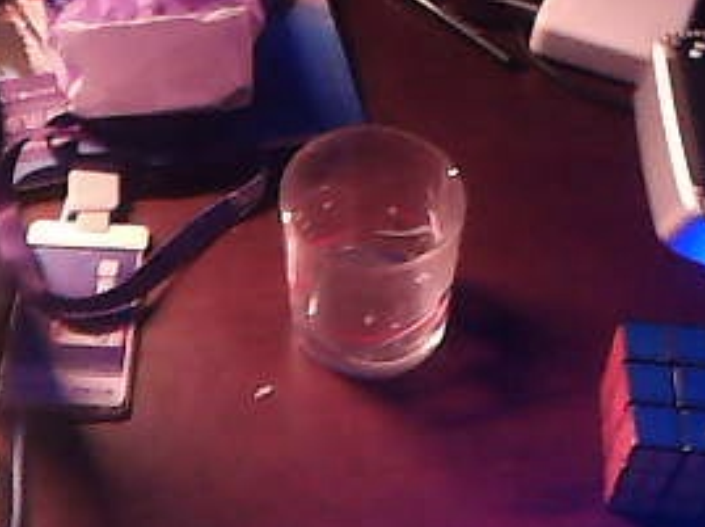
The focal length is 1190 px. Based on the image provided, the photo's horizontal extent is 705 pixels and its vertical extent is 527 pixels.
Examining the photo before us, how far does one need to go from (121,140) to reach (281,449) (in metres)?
0.19

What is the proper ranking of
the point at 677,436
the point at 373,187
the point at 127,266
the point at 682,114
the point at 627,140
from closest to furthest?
the point at 682,114 → the point at 677,436 → the point at 373,187 → the point at 127,266 → the point at 627,140

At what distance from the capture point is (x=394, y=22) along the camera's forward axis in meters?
0.70

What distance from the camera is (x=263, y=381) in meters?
0.56

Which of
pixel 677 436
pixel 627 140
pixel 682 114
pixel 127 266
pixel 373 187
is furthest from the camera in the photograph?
pixel 627 140

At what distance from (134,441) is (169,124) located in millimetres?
177

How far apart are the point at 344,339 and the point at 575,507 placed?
0.389 ft

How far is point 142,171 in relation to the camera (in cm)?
61.9

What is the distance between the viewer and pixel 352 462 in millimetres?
537

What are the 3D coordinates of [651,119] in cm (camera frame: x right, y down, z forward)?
(8.9, -4.4, 36.3)

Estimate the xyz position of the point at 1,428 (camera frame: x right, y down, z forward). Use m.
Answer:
(-0.159, 0.075, 0.540)

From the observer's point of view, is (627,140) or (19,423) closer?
(19,423)

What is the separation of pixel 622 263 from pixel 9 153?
0.32 m

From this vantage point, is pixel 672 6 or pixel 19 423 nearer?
pixel 19 423

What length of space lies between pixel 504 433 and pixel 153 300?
17.7 centimetres

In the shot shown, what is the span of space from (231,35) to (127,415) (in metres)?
0.19

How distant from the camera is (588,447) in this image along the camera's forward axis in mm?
544

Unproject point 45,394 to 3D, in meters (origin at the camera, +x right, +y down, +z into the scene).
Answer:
(-0.140, 0.060, 0.545)

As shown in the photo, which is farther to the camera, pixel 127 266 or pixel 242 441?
pixel 127 266

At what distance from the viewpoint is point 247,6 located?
24.48 inches

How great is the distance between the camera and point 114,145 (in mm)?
619

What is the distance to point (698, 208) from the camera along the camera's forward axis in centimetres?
33.8

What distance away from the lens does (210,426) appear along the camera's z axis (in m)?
0.55
